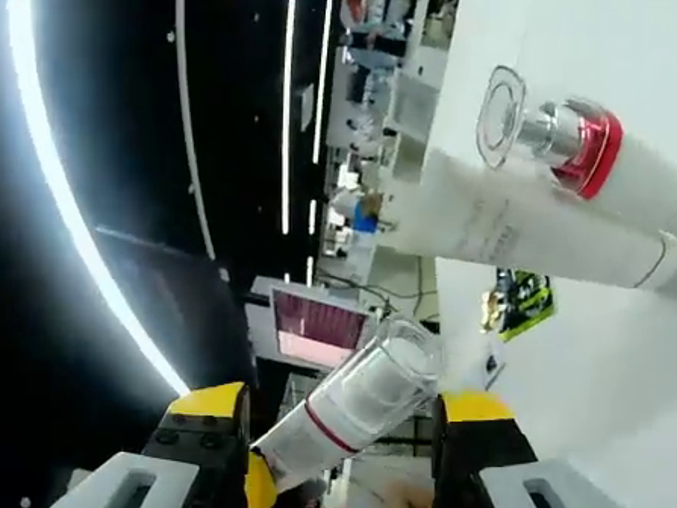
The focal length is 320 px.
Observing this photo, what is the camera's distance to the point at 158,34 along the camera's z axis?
180.5cm

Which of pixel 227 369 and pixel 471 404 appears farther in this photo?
pixel 227 369

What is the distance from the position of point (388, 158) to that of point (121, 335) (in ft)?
9.077

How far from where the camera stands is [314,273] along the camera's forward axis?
5.944 meters

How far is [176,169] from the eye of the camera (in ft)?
8.704

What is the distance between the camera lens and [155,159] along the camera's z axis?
7.668 ft

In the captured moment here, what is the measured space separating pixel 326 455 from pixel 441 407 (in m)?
0.045

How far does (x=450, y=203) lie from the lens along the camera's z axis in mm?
130

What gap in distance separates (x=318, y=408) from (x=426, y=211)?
9.2 cm

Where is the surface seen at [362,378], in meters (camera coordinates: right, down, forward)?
(0.007, 0.038, 0.093)

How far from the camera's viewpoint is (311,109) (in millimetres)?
5452

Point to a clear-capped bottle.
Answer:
(347, 410)

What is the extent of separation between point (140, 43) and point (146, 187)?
121.7 cm

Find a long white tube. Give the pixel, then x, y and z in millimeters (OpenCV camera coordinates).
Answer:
[544, 237], at (95, -7, 126)

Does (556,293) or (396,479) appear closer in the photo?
(556,293)

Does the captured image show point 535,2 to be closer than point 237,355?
Yes

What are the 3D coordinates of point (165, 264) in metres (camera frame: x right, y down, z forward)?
(-0.355, 0.024, 0.593)

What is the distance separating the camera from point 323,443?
9.7 centimetres

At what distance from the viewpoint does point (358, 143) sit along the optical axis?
5.710 m
